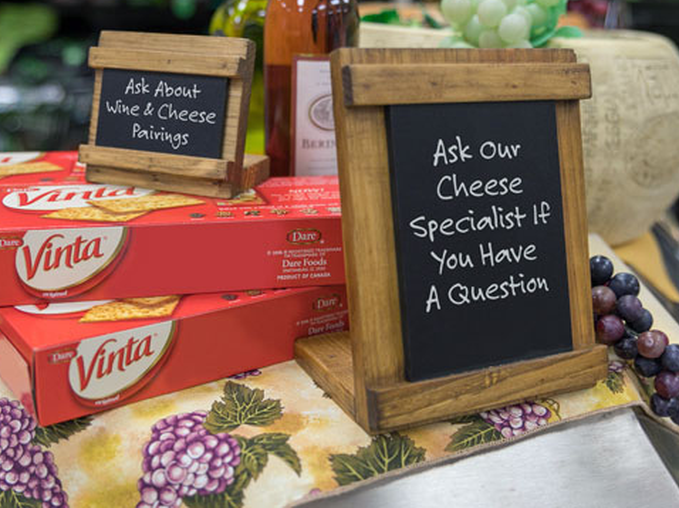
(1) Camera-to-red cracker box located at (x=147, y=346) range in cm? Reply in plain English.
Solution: The depth is 58.2 cm.
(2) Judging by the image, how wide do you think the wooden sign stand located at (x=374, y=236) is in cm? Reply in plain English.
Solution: Just about 14.3 cm.
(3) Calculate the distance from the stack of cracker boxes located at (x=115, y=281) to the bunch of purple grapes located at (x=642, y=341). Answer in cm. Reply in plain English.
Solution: That's roughly 34.7 cm.
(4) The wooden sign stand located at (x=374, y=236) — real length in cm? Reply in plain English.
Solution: Roughly 21.7 cm at its longest.
